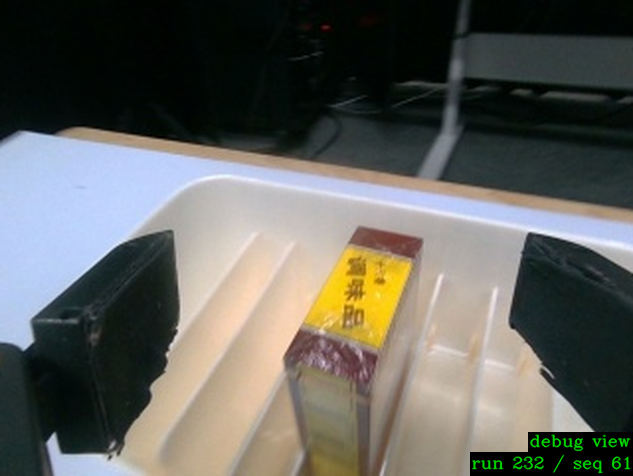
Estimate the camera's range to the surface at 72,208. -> Approximately 0.395 meters
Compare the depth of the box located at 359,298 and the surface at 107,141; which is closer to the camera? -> The box located at 359,298
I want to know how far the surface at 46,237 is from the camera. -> Approximately 0.366 meters
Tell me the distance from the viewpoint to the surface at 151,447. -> Approximately 0.174 meters
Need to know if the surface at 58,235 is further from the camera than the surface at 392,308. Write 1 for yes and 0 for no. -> 1
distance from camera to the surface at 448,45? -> Approximately 1.717 meters
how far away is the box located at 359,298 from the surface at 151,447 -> Approximately 0.117 meters
